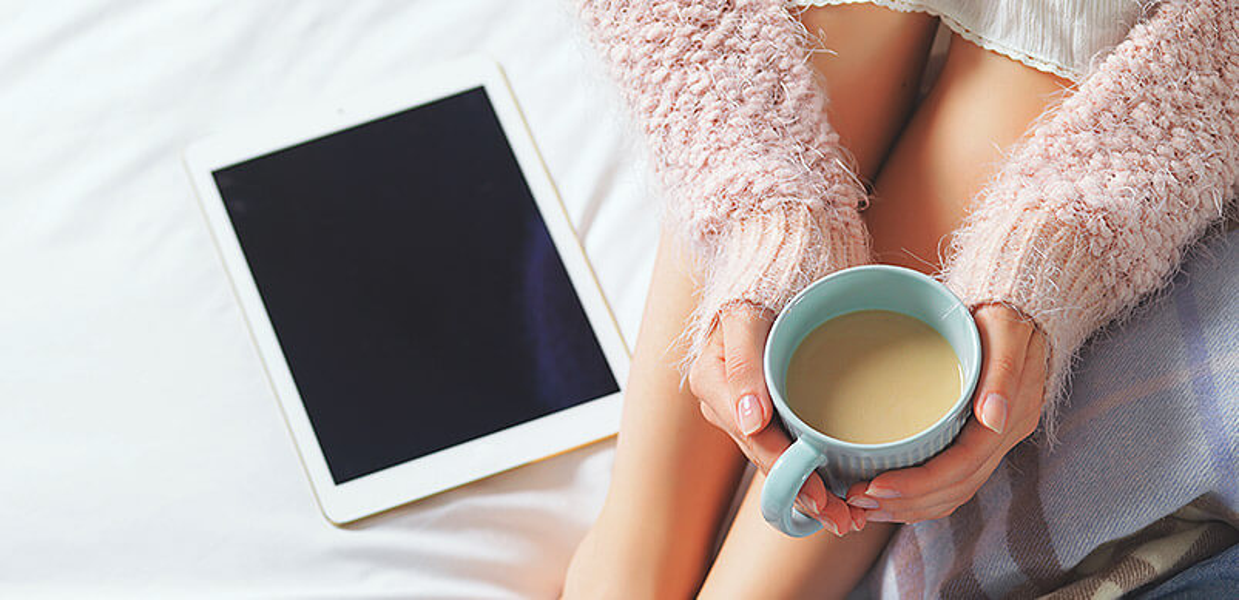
> How wide is the white tablet at <412, 286>, so I know how far to open the claw? Measure in cm.
19.4 cm.
> Is the light blue mug at <838, 451> more than 7 cm wide, edge to edge? True or false?
True.
> Of the light blue mug at <838, 451> and the white tablet at <412, 286>, which sits deeper in the scene?
The white tablet.
